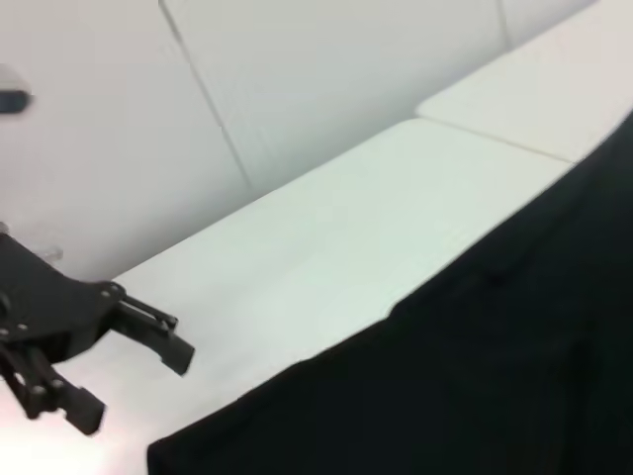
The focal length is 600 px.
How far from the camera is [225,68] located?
68.4 centimetres

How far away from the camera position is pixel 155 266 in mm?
635

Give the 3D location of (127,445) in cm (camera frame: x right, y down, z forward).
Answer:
(-13.6, 14.4, 42.1)

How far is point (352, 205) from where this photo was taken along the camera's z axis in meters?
0.596

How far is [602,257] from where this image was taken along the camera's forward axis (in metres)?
0.408

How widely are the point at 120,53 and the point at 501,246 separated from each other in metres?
0.442

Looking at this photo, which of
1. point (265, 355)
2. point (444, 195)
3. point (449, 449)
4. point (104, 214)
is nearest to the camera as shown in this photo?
point (449, 449)

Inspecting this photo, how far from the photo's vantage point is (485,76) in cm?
75.1

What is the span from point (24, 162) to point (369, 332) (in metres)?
0.429

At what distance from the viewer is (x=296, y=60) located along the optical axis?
0.712 meters

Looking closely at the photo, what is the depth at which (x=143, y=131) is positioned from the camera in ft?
2.216

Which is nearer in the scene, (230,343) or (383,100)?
(230,343)

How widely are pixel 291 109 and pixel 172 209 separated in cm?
18.8

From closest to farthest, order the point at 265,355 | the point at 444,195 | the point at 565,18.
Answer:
the point at 265,355
the point at 444,195
the point at 565,18

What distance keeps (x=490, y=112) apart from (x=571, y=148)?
140mm

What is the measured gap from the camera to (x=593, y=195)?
1.538 feet

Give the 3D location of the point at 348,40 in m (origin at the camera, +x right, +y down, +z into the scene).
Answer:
(0.031, -0.240, 0.727)

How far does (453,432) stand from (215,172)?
47.8 cm

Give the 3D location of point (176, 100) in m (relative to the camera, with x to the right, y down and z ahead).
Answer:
(-0.164, -0.156, 0.677)

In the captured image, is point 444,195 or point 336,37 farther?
point 336,37

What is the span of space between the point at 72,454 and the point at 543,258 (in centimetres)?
36.2

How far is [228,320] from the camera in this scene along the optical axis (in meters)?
0.505
